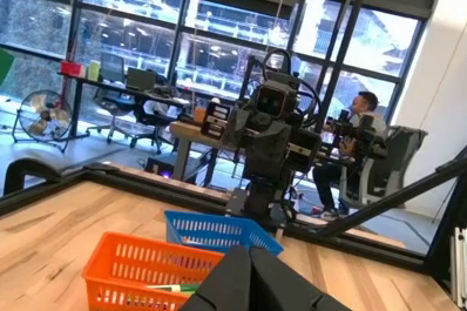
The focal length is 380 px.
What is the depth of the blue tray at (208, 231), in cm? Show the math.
Real size ≈ 16.0 cm
Edges: (166, 227), (274, 239)
Apparent size = √((274 − 166)² + (239 − 227)²) = 109 px
Depth = focal length × real size ÷ apparent size = 380 × 16.0 ÷ 109 = 55.8 cm
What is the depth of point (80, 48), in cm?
409.3
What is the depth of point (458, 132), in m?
3.549
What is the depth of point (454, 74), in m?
3.491
